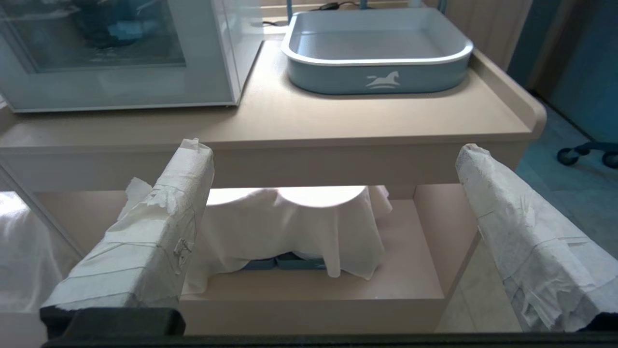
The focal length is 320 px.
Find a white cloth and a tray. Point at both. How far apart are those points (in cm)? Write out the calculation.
White cloth: at (314, 221), depth ~ 70.6 cm
Tray: at (380, 51), depth ~ 68.6 cm
Difference across the image ~ 40.1 cm
Depth difference = 70.6 - 68.6 = 2.0 cm
Distance = sqrt(difference across the image**2 + depth difference**2) = sqrt(40.1**2 + 2.0**2) = 40.1 cm
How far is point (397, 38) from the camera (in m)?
0.740
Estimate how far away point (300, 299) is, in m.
0.789
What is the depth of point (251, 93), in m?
0.557
